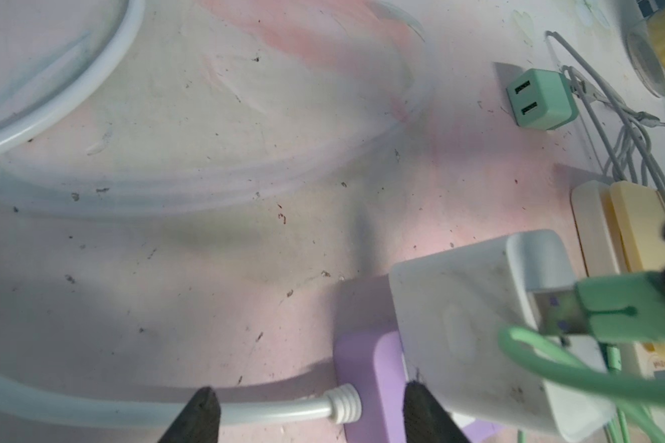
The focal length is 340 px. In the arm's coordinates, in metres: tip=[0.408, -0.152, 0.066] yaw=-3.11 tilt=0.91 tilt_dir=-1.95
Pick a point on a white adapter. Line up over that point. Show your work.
White adapter: pixel (464, 323)
Spot straight below the gripper: (253, 369)
Offset right in the image ≈ 0.050 m
Offset up in the image ≈ 0.016 m
Image right, in the arm's axes = (cos(yaw), sin(yaw)) = (cos(-3.11), sin(-3.11)) = (-1.000, -0.032)
Image up, in the arm's axes = (-sin(yaw), cos(yaw)) = (0.032, -1.000)
Move = offset right × image right + offset up × image up = 0.050 × (-1.000, -0.032) + 0.016 × (0.032, -1.000) = (-0.049, -0.018) m
New position = tip + move = (0.408, -0.152) + (-0.049, -0.018) = (0.359, -0.170) m
Length of the move = √((-0.049)² + (-0.018)²) = 0.052 m
Lined up before the move (within 0.02 m)? 0.052 ≥ 0.02, so no
